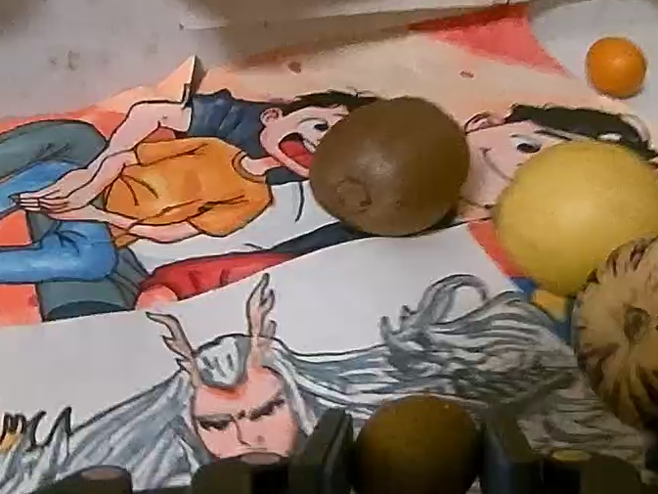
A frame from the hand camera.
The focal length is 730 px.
Which side edge of the frame is the comic posters closest to: left or right?
A) right
B) left
=> B
If you cut the photo vertically between the comic posters and the small olive-brown fruit at pixel 416,454, would the small olive-brown fruit at pixel 416,454 be on the right-hand piece?
A) yes
B) no
=> A
Rebuilding this photo as paper cutout layers, should the small olive-brown fruit at pixel 416,454 be placed behind the yellow lemon-like fruit at pixel 581,214?
A) no
B) yes
=> A
Suppose the robot spins its wrist half a turn around the camera's viewing axis. Would the yellow lemon-like fruit at pixel 581,214 then appear right or left of the small olive-brown fruit at pixel 416,454?
A) right
B) left
=> B
To drag the yellow lemon-like fruit at pixel 581,214 away from the brown kiwi, should I pull it rightward in the picture?
A) no
B) yes
=> B
